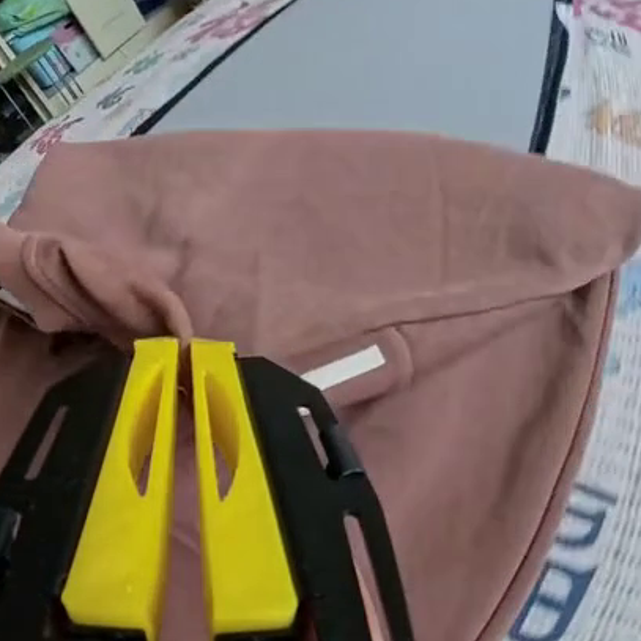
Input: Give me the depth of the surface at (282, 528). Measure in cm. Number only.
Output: 7
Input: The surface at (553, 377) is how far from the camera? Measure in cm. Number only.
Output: 28
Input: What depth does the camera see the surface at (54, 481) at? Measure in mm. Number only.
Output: 65
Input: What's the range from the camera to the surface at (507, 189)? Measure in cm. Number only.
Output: 35
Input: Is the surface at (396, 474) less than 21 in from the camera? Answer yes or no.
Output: Yes.
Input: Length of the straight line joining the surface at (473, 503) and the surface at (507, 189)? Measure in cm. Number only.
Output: 24
